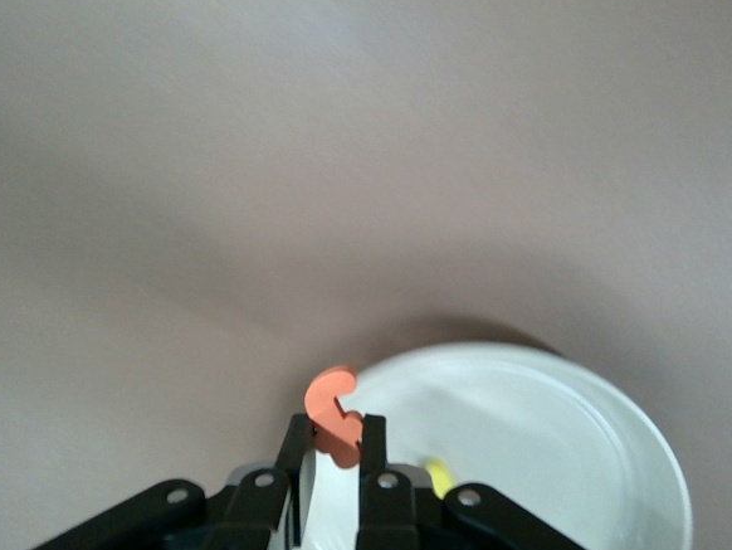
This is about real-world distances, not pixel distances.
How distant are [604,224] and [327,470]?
7.27 inches

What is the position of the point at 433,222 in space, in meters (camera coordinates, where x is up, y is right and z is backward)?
(0.025, 0.032, -0.229)

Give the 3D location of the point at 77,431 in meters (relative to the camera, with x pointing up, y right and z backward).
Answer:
(-0.089, -0.166, -0.281)

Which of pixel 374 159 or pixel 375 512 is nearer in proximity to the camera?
pixel 375 512

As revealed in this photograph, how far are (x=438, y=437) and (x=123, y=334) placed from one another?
175 millimetres

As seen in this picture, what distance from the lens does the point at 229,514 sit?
10.6 centimetres

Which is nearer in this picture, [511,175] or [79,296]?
[511,175]

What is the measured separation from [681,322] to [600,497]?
0.322 feet

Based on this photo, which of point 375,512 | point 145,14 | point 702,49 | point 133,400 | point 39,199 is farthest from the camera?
point 133,400

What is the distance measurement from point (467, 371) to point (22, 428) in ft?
0.844

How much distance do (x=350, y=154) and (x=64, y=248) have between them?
0.158 metres

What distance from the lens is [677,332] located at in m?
0.229

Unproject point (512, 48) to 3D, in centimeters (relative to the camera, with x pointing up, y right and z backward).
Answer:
(9.8, 6.3, -20.7)

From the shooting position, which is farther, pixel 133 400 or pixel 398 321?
pixel 133 400

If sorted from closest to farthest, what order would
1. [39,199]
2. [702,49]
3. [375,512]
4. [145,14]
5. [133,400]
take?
[375,512] < [702,49] < [145,14] < [39,199] < [133,400]

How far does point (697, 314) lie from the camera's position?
0.225m

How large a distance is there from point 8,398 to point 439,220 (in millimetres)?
263

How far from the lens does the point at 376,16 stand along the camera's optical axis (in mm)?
210

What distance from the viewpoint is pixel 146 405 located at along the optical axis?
0.271m

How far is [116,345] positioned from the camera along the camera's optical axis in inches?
10.38

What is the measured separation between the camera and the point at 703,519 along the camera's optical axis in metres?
0.250

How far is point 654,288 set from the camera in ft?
0.737

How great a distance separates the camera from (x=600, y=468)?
0.795ft
